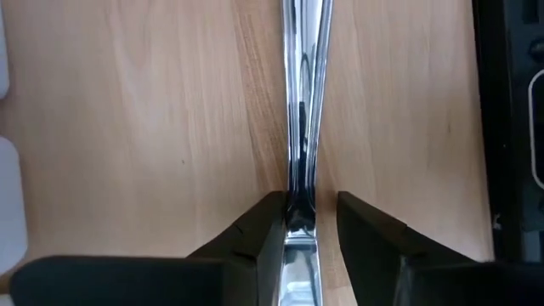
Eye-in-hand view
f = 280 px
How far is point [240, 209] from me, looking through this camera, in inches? It's 3.8 in away.
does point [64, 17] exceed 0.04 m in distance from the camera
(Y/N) Y.
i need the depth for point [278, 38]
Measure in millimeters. About 92 mm.
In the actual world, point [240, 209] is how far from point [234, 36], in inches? About 2.3 in.
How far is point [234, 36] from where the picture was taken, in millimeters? 93 mm or so.
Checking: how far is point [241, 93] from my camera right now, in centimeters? The depth is 9.3 cm.
